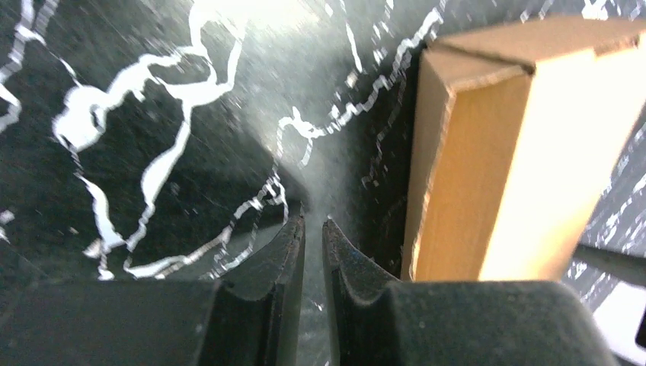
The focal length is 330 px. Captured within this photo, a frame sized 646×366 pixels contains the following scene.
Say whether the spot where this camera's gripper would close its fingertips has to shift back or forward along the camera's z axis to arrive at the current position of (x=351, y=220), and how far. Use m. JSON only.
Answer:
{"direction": "forward", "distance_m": 0.025}

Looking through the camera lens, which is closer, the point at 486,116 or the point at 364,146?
the point at 486,116

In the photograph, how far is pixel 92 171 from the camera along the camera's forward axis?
10.8 cm

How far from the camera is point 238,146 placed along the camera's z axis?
0.415ft

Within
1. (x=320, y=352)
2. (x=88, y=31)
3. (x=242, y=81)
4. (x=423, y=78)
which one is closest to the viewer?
(x=88, y=31)

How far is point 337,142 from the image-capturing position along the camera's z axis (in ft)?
0.48

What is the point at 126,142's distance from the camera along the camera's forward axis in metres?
0.11

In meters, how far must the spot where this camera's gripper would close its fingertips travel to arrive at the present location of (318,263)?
0.04

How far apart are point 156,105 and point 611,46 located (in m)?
0.17

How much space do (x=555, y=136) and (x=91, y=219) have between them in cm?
17.8

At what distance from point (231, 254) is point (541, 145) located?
13.7 cm

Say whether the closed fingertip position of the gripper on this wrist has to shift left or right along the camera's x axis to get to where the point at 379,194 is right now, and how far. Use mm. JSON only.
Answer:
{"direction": "right", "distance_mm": 36}

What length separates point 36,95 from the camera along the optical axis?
0.302 ft

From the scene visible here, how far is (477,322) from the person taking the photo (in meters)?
0.03

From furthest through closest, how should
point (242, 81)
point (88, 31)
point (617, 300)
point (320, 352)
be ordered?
1. point (617, 300)
2. point (320, 352)
3. point (242, 81)
4. point (88, 31)

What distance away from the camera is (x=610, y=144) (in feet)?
0.51

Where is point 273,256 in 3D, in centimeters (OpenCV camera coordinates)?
(-1.3, 2.1, 9.7)

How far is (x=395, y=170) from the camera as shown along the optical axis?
0.17 metres

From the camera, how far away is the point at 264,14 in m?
0.11

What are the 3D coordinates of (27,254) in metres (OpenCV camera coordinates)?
(-0.098, 0.023, 0.110)

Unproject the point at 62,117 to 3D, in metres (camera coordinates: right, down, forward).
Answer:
(-0.076, -0.021, 0.097)

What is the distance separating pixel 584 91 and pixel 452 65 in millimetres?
53

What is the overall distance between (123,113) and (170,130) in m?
0.01

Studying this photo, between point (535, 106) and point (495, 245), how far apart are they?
0.216 ft

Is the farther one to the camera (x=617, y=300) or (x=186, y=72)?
(x=617, y=300)

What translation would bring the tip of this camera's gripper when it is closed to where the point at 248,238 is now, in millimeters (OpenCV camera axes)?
(-29, 6, 0)

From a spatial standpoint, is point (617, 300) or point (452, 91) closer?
point (452, 91)
